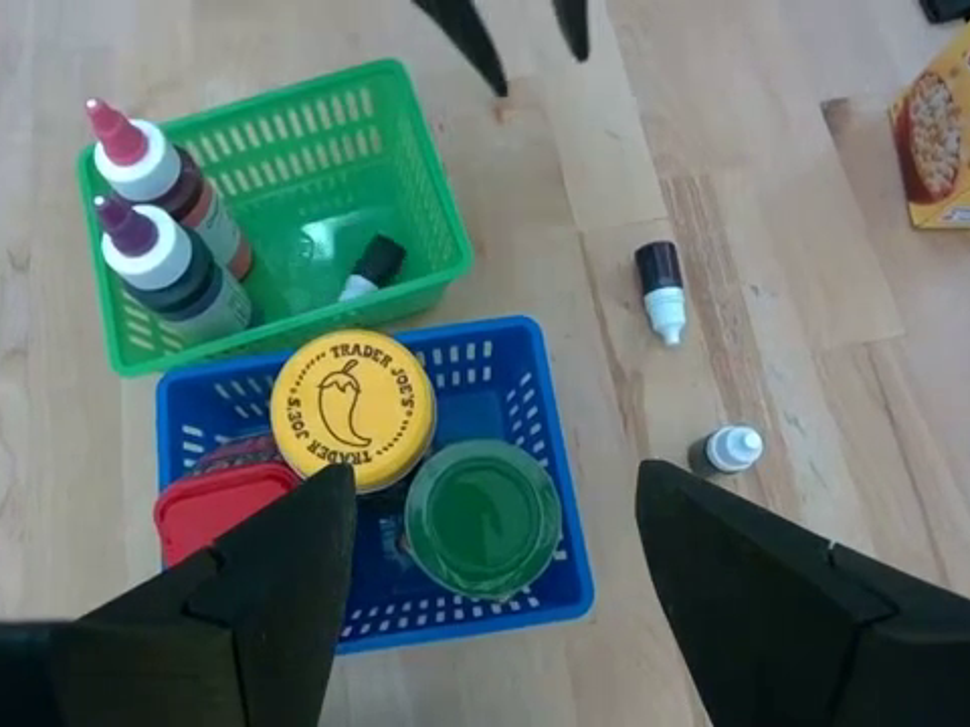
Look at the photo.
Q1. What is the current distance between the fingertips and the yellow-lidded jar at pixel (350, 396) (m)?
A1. 0.093

